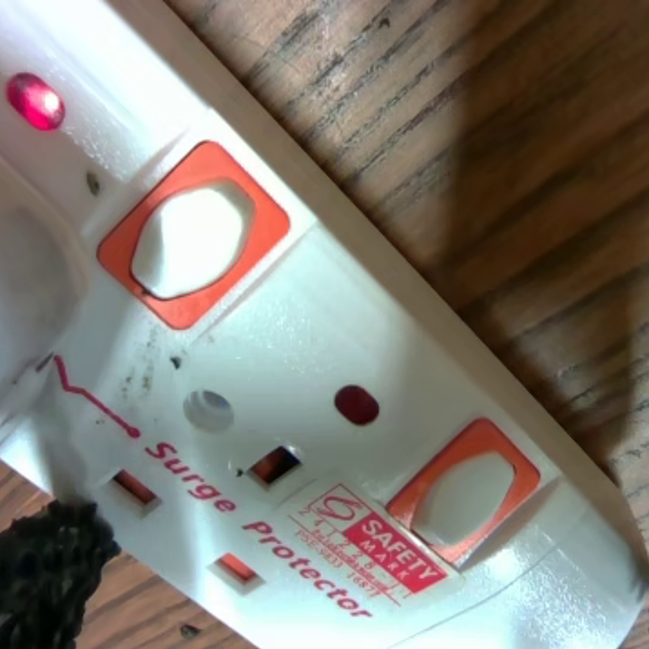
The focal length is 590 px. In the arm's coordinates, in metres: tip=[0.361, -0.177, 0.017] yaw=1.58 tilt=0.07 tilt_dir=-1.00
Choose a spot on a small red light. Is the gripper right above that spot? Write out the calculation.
Small red light: pixel (33, 96)
Where the gripper would land: (386, 540)
Error right in the image ≈ -0.041 m
Error up in the image ≈ 0.067 m
Image right, in the arm's axes = (cos(yaw), sin(yaw)) = (cos(1.58), sin(1.58)) = (-0.009, 1.000)
Image up, in the arm's axes = (-sin(yaw), cos(yaw)) = (-1.000, -0.009)
Move = error right * image right + error up * image up = -0.041 * (-0.009, 1.000) + 0.067 * (-1.000, -0.009) = (-0.067, -0.042) m
Goal = tip + move = (0.361, -0.177) + (-0.067, -0.042) = (0.294, -0.219) m
Distance to move = sqrt((-0.067)^2 + (-0.042)^2) = 0.079 m
Lined up (within 0.02 m)? 0.079 >= 0.02, so no
